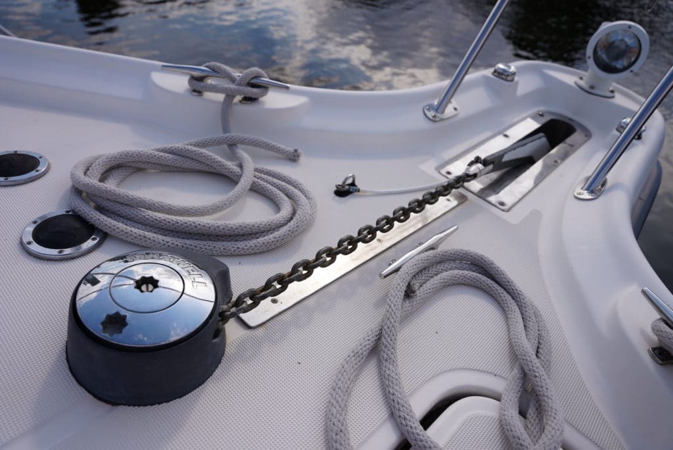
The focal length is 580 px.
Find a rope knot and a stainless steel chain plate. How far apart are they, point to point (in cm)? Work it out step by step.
Rope knot: at (231, 82), depth ~ 104.2 cm
Stainless steel chain plate: at (349, 261), depth ~ 80.9 cm
Difference across the image ~ 37.2 cm
Depth difference = 104.2 - 80.9 = 23.3 cm
Straight-line distance = sqrt(difference across the image**2 + depth difference**2) = sqrt(37.2**2 + 23.3**2) = 43.9 cm
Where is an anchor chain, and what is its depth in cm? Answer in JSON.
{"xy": [344, 245], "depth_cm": 75.2}
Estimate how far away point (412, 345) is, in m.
0.72
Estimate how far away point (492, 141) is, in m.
1.18
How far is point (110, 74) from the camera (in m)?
1.08
